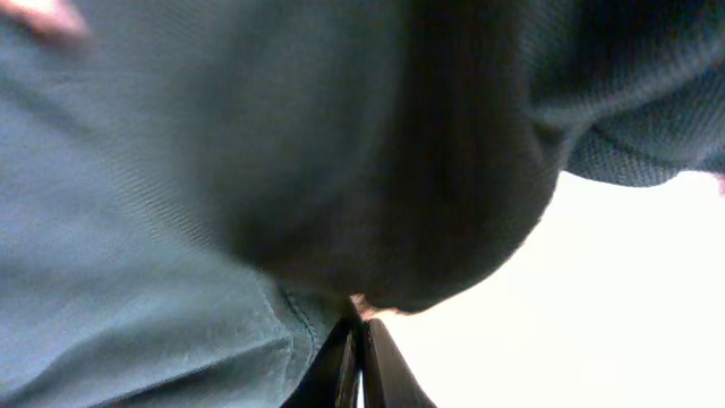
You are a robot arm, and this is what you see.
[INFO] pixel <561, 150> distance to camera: 3.0 inches
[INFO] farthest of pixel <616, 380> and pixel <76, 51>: pixel <616, 380>
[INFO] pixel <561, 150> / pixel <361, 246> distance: 1.9 inches
